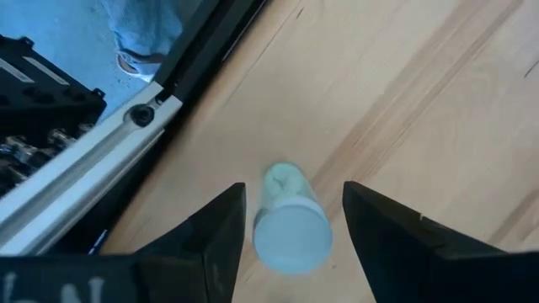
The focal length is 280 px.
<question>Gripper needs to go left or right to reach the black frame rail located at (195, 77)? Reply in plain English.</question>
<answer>Aligning the TCP with the black frame rail located at (195, 77) requires a shift to the left.</answer>
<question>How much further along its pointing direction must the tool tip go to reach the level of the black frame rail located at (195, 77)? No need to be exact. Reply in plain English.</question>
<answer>The remaining forward travel before the fingers are even with the black frame rail located at (195, 77) is 2 in.</answer>
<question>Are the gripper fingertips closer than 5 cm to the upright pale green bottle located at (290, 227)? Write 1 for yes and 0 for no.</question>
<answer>1</answer>
